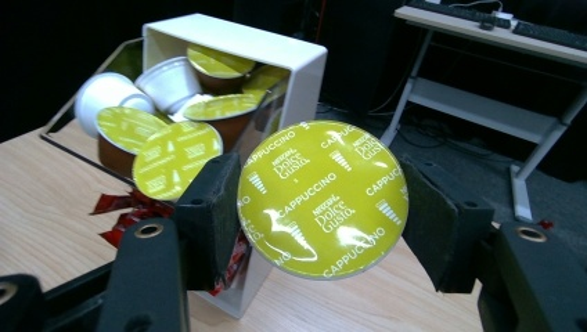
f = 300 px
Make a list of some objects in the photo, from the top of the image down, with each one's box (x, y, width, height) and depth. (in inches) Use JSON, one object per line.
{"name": "white desk", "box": [381, 7, 206, 214], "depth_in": 59.4}
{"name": "white box", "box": [143, 14, 184, 304], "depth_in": 8.6}
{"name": "black keyboard", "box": [512, 21, 75, 30], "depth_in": 45.4}
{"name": "red candy wrapper", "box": [90, 188, 159, 108], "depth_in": 10.6}

